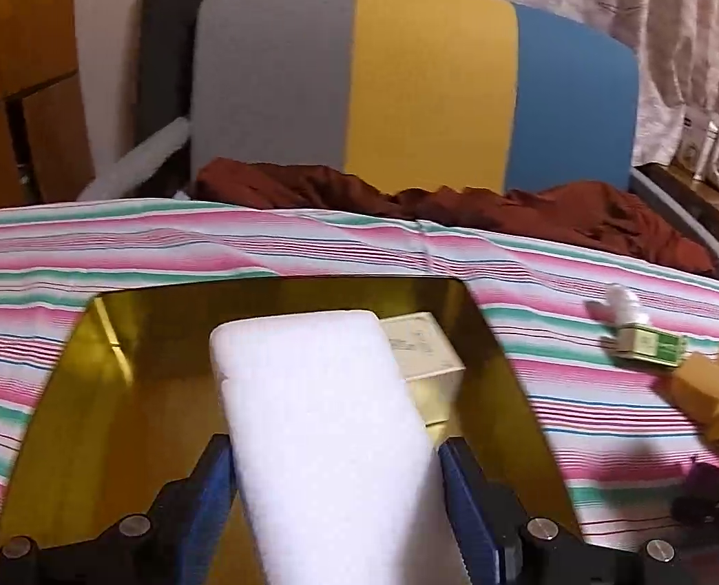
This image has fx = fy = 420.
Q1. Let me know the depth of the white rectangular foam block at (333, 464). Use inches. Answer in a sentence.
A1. The white rectangular foam block at (333, 464) appears at a camera distance of 4.2 inches.

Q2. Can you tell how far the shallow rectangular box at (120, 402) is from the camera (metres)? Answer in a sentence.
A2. From the viewpoint of this photo, the shallow rectangular box at (120, 402) is 0.253 metres away.

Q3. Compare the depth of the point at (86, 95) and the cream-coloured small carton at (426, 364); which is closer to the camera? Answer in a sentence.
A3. Between the point at (86, 95) and the cream-coloured small carton at (426, 364), the lens is nearest to the cream-coloured small carton at (426, 364).

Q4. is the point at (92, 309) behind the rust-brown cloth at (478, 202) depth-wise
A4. nope

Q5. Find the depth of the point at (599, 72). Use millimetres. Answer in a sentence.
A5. The distance from the camera to the point at (599, 72) is 851 millimetres.

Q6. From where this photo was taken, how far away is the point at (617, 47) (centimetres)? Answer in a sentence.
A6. Seen from the camera, the point at (617, 47) lies at a depth of 84.0 centimetres.

